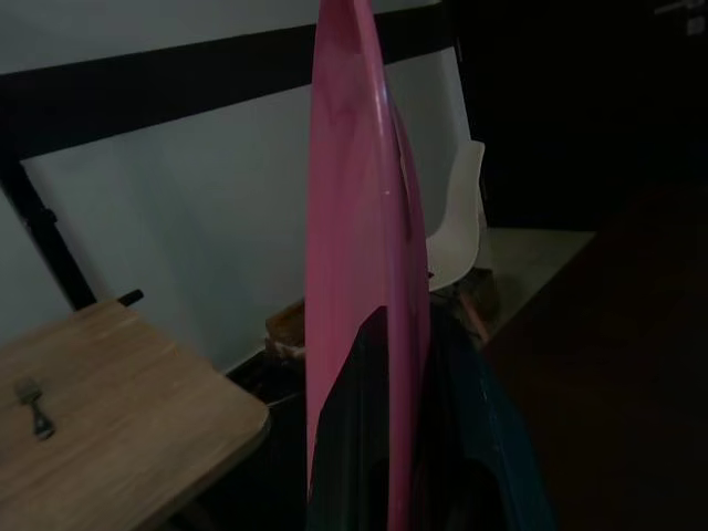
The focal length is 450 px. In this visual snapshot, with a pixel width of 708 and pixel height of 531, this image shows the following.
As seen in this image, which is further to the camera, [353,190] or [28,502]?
[28,502]

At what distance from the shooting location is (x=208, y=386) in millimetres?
449

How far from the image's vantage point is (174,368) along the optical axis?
51.6cm

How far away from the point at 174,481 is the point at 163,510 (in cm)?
2.1

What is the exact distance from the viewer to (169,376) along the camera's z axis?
1.640 feet

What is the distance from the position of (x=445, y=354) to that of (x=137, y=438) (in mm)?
420

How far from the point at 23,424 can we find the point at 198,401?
9.78 inches

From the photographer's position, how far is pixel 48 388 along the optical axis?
1.938 ft

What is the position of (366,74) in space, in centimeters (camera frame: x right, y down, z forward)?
(0.2, -2.9, 7.0)

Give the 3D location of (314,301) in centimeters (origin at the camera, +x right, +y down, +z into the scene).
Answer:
(-1.8, 2.1, 21.1)

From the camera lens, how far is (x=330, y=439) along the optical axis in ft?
0.224

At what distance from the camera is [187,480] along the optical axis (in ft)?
1.094

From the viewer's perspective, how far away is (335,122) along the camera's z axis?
16.7 centimetres

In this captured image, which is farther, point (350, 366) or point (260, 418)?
point (260, 418)

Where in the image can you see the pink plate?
(352, 253)

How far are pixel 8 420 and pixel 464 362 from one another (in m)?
0.650

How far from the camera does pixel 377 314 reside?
0.089 m

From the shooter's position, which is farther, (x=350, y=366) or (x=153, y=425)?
(x=153, y=425)
